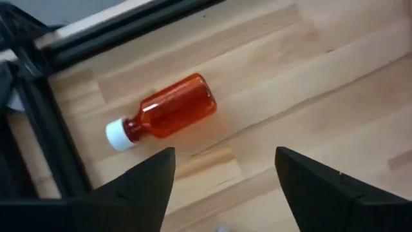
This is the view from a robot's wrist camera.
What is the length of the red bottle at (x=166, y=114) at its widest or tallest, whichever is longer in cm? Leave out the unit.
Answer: 10.7
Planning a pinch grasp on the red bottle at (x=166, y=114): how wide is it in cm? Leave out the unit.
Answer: 4.3
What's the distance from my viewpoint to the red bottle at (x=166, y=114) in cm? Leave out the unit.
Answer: 19.9
